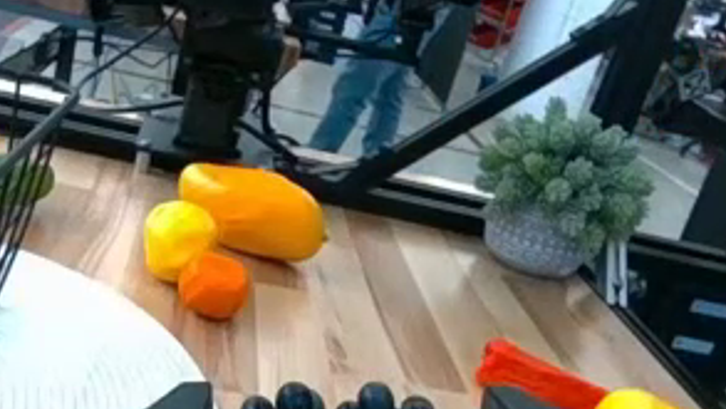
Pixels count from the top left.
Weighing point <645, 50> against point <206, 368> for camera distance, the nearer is point <206, 368>.
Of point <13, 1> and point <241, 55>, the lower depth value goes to point <241, 55>.
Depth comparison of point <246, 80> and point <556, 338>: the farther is point <246, 80>.
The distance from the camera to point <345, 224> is 29 inches.
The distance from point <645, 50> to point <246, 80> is 14 inches.
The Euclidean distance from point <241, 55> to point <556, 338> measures 14 inches.
